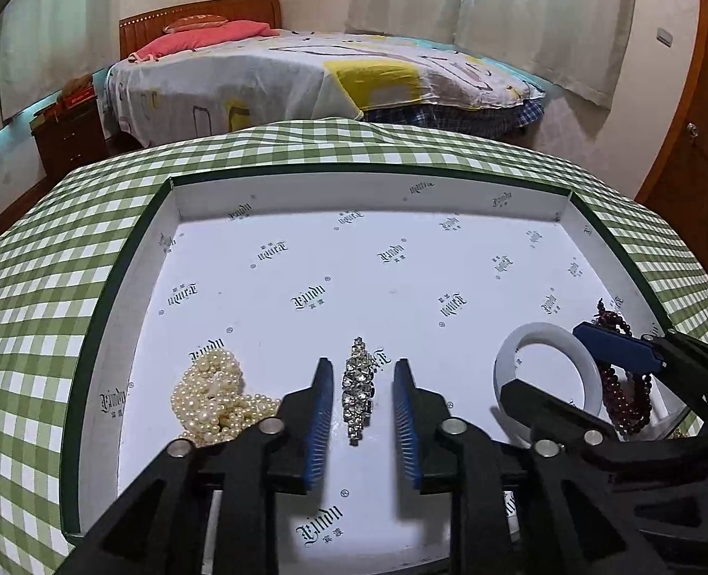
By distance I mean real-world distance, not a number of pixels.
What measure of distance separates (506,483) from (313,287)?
0.430ft

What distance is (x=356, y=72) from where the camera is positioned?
14.93 inches

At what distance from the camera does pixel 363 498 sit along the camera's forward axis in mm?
97

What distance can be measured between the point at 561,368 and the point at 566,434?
79mm

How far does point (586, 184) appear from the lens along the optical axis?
15.56 inches

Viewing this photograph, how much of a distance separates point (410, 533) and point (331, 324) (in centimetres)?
10.3

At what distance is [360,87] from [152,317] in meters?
0.424

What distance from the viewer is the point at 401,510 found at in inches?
3.69

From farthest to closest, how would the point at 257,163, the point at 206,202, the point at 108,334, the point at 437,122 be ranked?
the point at 437,122
the point at 257,163
the point at 206,202
the point at 108,334

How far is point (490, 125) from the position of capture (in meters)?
0.861

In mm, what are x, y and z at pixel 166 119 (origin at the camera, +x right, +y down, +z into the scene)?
(-595, -530, 728)

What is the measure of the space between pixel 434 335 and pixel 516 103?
4.111 feet

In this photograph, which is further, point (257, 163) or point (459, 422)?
point (257, 163)

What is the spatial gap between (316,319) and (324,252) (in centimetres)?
4.8

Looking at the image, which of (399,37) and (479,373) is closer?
(479,373)

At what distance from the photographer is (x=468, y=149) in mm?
386

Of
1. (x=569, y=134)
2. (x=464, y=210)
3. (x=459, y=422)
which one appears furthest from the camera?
(x=569, y=134)

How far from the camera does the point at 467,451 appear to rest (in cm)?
6.5

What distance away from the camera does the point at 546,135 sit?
1.271 m

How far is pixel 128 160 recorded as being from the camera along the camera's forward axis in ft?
1.045

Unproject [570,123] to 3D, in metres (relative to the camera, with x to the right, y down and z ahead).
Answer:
(1.119, -0.872, 1.136)

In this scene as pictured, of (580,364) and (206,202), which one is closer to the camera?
(580,364)

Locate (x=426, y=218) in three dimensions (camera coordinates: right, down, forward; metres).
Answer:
(0.052, -0.050, 0.215)
